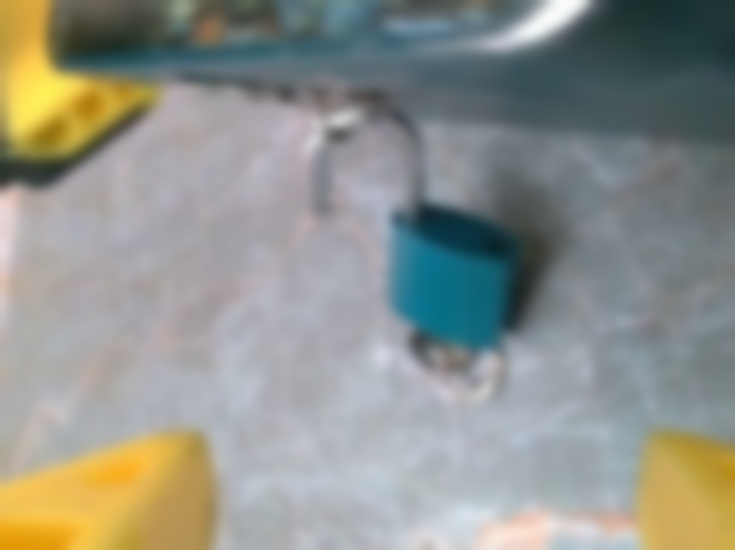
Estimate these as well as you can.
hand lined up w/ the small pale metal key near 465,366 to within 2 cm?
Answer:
nope
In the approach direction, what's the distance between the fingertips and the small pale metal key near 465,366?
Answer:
6 cm
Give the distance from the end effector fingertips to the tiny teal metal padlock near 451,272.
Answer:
5 cm
